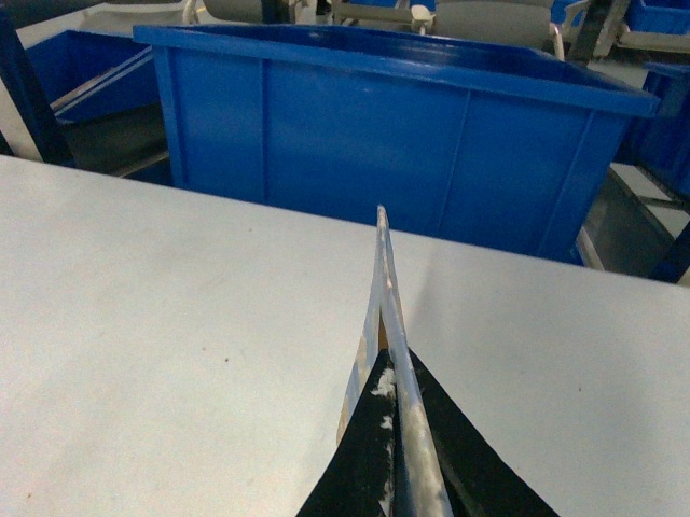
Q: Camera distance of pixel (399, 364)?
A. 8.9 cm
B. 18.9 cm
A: A
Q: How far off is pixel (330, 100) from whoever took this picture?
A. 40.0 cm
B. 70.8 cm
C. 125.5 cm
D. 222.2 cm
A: A
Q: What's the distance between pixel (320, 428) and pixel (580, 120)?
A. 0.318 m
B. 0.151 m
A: A
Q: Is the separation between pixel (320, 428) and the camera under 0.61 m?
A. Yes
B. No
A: A
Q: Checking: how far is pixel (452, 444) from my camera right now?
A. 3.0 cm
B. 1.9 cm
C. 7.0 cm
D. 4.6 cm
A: C
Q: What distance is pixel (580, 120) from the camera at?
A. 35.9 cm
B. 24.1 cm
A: A
